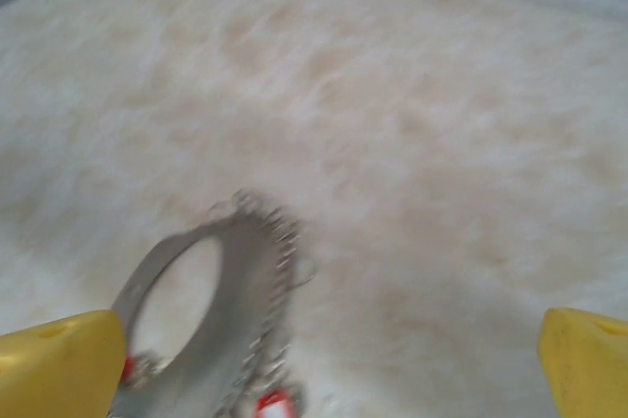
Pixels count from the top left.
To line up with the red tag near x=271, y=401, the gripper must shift left.
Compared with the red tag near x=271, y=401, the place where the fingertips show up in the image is higher.
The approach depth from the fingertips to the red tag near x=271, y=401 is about 103 mm.
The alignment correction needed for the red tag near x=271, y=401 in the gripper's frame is 36 mm left and 169 mm down.
